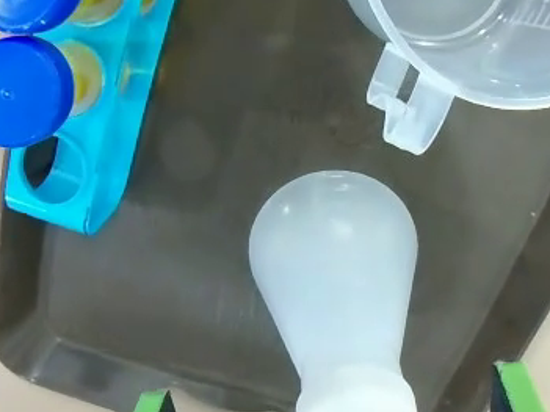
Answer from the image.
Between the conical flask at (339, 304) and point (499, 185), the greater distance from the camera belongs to point (499, 185).
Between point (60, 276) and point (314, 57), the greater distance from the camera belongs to point (60, 276).
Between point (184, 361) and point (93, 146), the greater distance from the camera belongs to point (184, 361).
